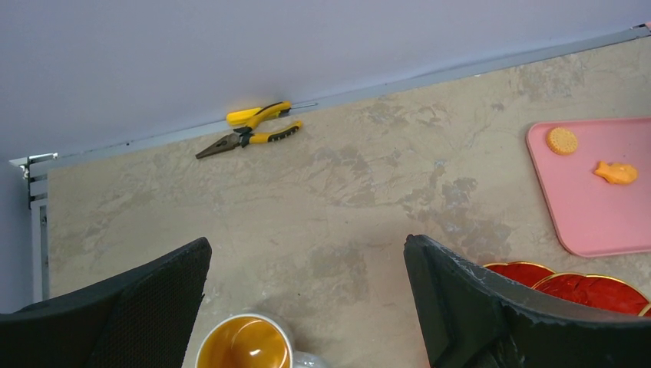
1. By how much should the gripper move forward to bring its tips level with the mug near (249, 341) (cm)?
Roughly 4.7 cm
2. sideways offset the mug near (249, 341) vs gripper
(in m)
Left: 0.089 m
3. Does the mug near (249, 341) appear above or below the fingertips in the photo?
Below
